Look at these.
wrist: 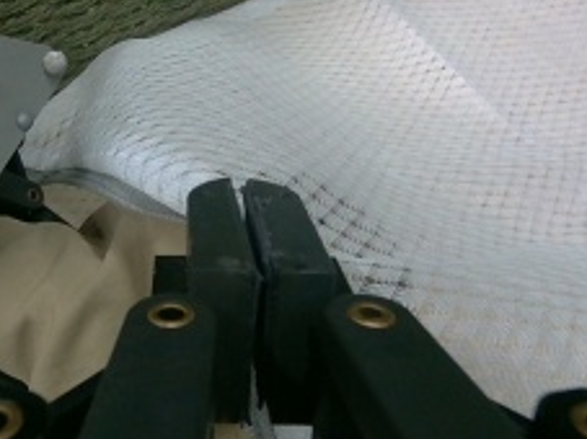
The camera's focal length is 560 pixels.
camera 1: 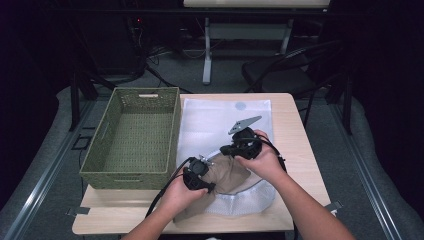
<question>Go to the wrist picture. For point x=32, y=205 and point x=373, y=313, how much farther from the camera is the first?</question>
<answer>9.7 cm</answer>
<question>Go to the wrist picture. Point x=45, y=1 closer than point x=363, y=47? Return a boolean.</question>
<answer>True</answer>
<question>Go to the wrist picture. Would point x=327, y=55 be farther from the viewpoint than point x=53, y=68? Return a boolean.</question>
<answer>True</answer>
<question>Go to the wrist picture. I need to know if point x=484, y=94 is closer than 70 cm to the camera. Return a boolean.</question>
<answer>True</answer>
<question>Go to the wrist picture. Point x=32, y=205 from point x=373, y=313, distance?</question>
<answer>13.7 cm</answer>
